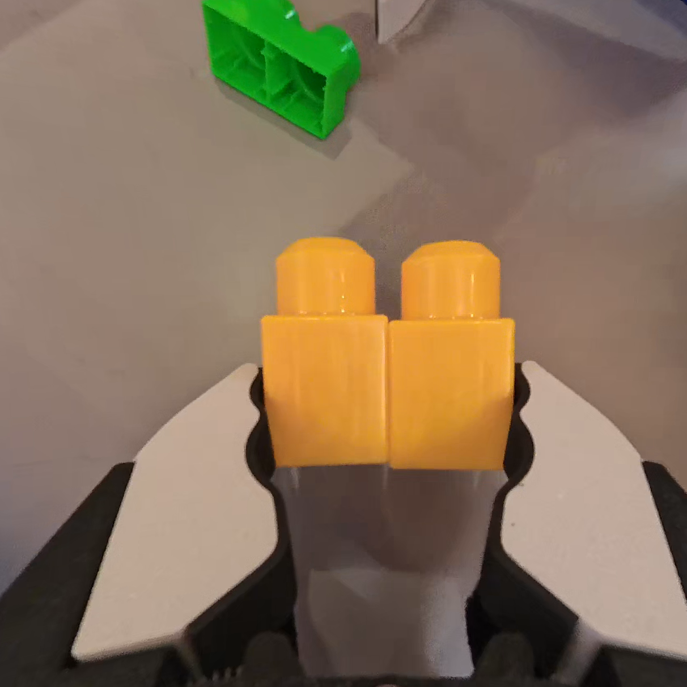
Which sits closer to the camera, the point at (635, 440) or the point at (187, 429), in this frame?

the point at (187, 429)

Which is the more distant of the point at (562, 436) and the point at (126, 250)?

the point at (126, 250)

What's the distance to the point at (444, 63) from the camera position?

about 266 millimeters

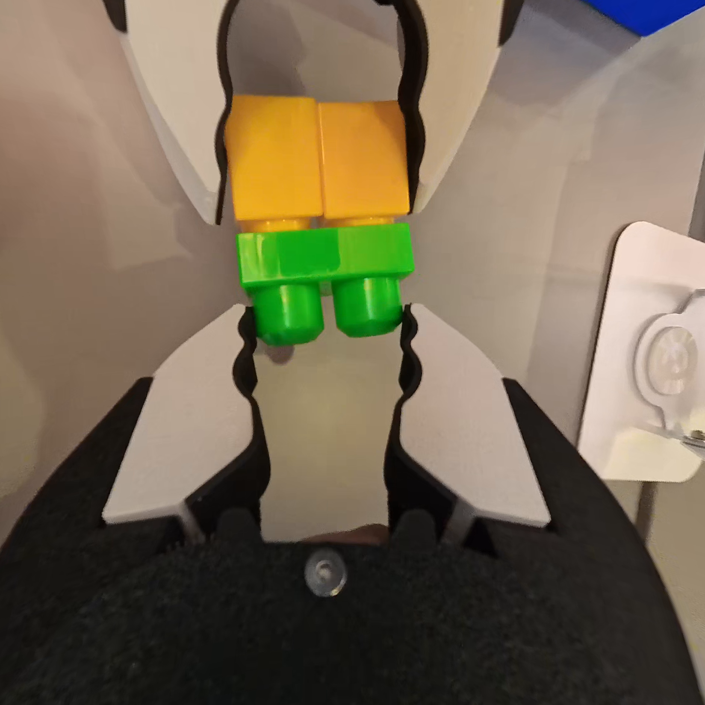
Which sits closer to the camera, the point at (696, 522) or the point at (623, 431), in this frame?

the point at (623, 431)

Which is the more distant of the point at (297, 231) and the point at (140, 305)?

the point at (140, 305)

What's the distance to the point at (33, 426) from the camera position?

about 172 millimeters

